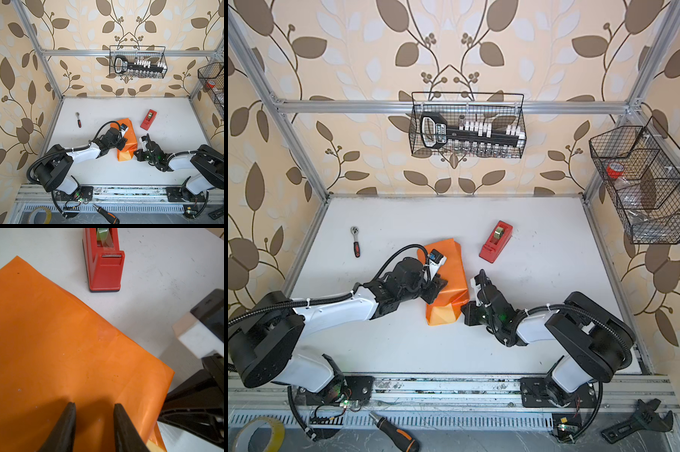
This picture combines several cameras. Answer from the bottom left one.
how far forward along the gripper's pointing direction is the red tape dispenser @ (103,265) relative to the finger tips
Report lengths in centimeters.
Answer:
16.6 centimeters
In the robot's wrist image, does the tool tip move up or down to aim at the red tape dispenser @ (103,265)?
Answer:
up
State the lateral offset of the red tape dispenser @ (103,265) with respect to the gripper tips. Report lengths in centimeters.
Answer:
right: 1.4 centimeters
